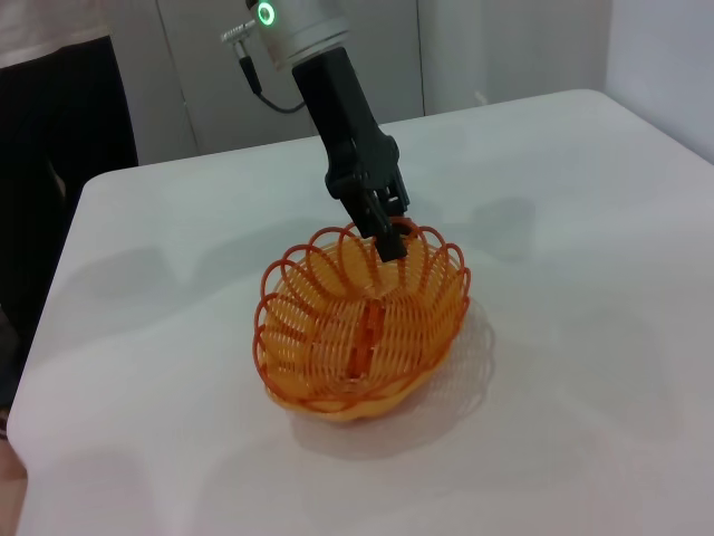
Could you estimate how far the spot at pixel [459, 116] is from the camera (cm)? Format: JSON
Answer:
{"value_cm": 79.7}
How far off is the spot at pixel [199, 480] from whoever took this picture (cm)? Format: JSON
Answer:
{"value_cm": 39.2}
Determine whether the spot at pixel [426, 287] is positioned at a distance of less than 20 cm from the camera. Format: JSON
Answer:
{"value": false}
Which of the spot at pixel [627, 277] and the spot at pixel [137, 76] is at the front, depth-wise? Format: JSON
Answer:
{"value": "spot at pixel [627, 277]"}
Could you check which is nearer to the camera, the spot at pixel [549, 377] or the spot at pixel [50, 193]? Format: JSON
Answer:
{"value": "spot at pixel [549, 377]"}
